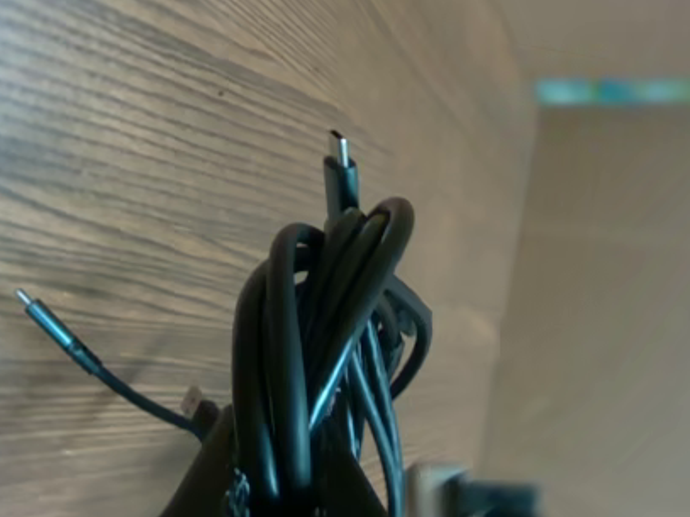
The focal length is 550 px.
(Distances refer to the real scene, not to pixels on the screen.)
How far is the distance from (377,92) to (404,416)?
0.343m

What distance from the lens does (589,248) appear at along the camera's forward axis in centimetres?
88.6

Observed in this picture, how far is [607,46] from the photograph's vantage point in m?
0.753

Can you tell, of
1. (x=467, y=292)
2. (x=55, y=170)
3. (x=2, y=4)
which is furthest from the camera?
(x=467, y=292)

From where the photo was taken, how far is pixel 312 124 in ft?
1.272

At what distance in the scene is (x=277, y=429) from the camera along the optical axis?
78 mm

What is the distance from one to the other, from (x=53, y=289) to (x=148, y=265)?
0.054m

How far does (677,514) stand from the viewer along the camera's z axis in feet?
2.591

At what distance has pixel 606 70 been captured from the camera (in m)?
0.822

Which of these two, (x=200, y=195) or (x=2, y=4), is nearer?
(x=2, y=4)

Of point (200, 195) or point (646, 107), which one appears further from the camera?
point (646, 107)

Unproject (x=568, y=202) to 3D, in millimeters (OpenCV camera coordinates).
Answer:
(350, -89, 908)

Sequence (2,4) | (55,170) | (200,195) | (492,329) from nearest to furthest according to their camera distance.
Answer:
1. (2,4)
2. (55,170)
3. (200,195)
4. (492,329)

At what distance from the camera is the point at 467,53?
62.5 cm

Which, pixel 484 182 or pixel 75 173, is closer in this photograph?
pixel 75 173

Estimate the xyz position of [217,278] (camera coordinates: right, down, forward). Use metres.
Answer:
(-0.076, 0.012, 0.323)

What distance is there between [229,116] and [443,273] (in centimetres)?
39.9

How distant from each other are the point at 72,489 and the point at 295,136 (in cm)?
24.7

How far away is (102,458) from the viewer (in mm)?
268

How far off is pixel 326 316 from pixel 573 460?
0.874m

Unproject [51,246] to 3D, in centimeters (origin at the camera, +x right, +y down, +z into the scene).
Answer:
(-12.8, -0.5, 22.8)

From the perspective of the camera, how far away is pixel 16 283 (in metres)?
0.216

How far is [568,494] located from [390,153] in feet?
2.066
